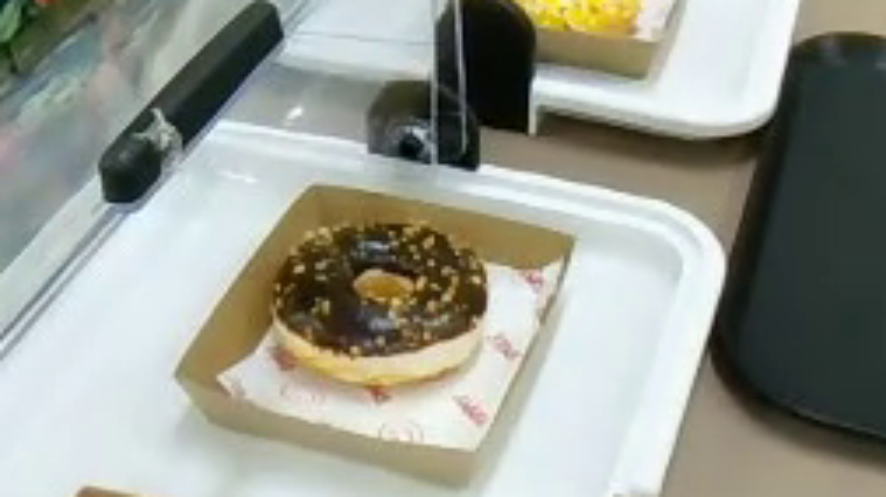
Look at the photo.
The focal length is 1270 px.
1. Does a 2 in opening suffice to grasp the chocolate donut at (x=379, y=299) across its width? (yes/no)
No.
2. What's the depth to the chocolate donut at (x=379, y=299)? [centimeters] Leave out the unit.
55.2
